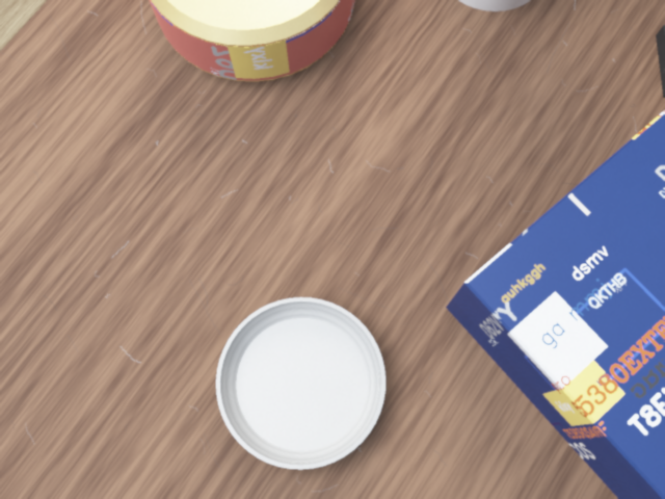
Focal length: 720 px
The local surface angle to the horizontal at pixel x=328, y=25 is 90°.
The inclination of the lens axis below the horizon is 74°.
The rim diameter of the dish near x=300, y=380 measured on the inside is 2.2 in.
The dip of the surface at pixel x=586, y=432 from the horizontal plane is 90°.
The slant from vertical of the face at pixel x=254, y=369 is 90°.
